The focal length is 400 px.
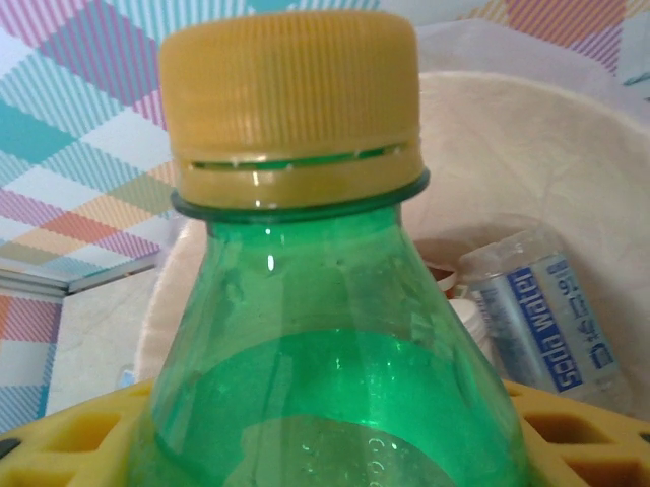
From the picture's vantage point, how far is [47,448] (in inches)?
2.38

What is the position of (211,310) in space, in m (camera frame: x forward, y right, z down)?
(0.068, -0.018, 0.011)

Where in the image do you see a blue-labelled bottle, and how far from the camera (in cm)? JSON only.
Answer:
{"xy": [538, 310], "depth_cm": 24.1}

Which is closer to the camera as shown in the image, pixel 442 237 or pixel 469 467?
pixel 469 467

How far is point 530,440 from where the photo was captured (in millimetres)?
61

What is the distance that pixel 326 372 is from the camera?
0.061 metres

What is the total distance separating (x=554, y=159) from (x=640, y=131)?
53mm

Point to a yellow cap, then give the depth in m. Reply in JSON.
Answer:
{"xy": [290, 97], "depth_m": 0.059}

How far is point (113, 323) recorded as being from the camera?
28.84 inches

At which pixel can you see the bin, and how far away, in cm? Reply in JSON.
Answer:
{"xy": [547, 152], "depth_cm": 18.1}

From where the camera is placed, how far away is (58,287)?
34.37 inches

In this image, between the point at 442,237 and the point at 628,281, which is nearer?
the point at 628,281

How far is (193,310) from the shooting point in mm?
71

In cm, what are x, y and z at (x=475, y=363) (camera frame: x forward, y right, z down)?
(7.0, 2.7, 2.1)

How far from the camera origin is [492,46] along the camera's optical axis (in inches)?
6.35

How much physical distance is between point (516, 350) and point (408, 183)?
0.720 ft

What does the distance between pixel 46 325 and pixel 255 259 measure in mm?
1000

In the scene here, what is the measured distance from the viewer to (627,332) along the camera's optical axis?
22.9 centimetres

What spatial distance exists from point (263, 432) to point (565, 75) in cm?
15.6

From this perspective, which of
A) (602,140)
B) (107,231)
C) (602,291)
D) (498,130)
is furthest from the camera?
(107,231)
